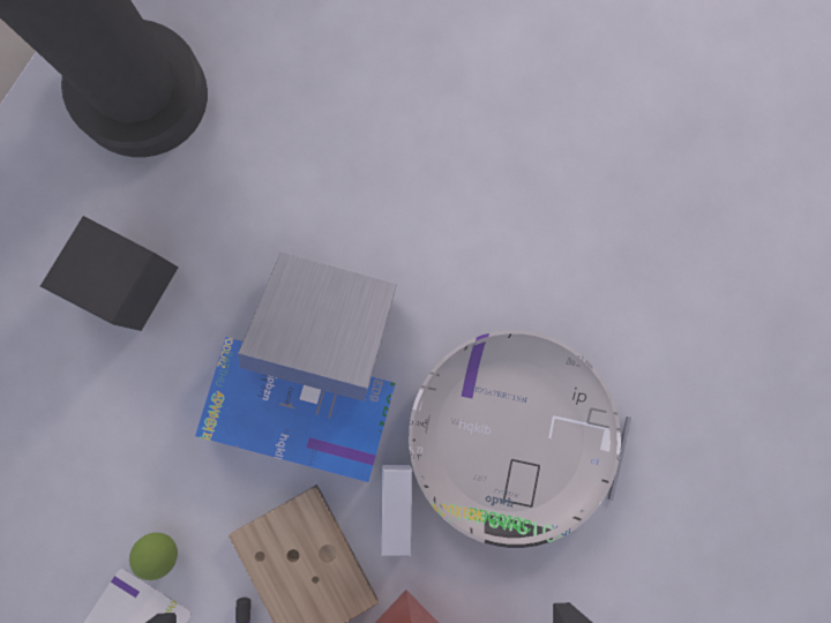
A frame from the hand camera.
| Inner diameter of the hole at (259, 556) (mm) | 6 mm |
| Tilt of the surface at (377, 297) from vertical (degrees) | 65 deg |
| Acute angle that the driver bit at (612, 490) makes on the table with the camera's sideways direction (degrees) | 75 deg |
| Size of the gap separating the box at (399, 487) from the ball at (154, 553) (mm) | 125 mm |
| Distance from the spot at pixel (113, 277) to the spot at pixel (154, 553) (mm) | 166 mm |
